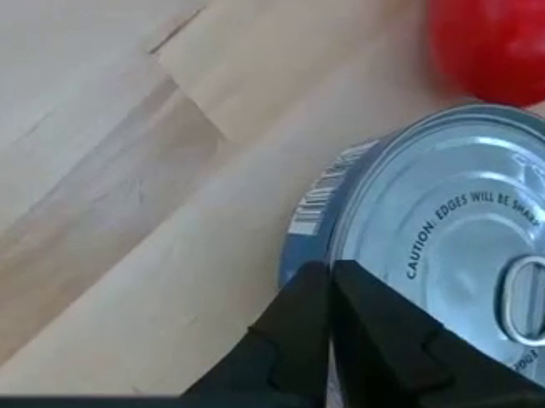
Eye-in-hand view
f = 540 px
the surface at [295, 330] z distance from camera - 7 cm
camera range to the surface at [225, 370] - 6 cm
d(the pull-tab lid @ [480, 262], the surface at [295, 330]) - 7 cm
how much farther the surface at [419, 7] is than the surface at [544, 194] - 4 cm
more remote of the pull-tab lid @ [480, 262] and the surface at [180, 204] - the surface at [180, 204]
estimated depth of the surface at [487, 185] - 12 cm
